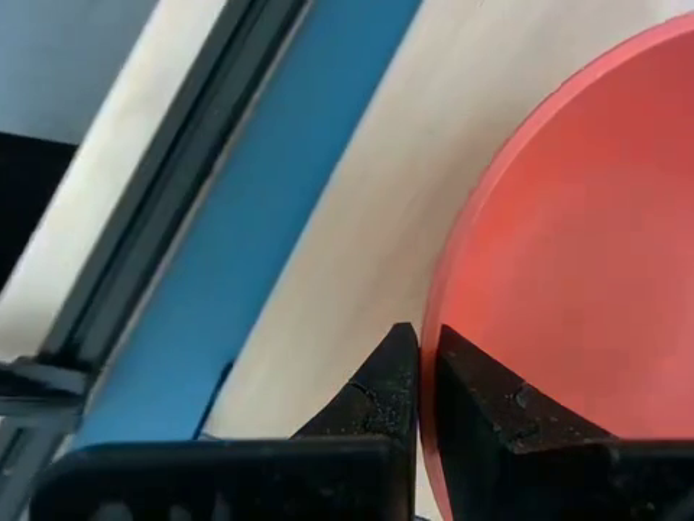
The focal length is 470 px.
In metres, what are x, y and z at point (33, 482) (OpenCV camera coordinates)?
(-0.123, 0.087, 0.190)

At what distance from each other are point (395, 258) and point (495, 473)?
10.1cm

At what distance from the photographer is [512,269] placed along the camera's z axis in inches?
4.69

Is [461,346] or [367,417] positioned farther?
[461,346]

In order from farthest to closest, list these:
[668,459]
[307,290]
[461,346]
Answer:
[307,290] > [461,346] > [668,459]

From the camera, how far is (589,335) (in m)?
0.127

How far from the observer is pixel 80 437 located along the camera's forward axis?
0.634 feet

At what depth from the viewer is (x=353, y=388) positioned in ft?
0.240

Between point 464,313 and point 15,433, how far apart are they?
0.583 ft

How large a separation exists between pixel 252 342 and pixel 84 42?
923mm

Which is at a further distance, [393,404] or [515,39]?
[515,39]

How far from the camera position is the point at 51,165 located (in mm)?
524

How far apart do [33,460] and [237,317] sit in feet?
0.312

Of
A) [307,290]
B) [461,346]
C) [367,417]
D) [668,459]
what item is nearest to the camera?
[668,459]

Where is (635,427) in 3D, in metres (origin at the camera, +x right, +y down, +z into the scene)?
(0.084, 0.048, 0.129)

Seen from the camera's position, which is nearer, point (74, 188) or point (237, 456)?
point (237, 456)

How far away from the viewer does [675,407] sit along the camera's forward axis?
12.9 centimetres

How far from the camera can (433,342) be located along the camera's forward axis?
3.62 inches

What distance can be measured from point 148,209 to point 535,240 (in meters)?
0.136

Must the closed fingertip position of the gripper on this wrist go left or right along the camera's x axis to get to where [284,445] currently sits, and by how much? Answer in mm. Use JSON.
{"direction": "left", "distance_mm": 23}

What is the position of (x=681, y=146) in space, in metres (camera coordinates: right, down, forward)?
(0.086, -0.029, 0.114)

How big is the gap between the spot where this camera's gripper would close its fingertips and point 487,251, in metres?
0.029

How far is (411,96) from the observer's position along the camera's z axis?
0.156m

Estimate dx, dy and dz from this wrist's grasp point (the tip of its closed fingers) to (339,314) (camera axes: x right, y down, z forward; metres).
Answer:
(-0.020, -0.002, 0.046)

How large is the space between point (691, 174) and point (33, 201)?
57.0cm

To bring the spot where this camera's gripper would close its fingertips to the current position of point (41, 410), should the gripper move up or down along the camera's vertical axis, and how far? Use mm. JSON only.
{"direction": "down", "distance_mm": 32}

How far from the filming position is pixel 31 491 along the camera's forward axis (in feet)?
0.627
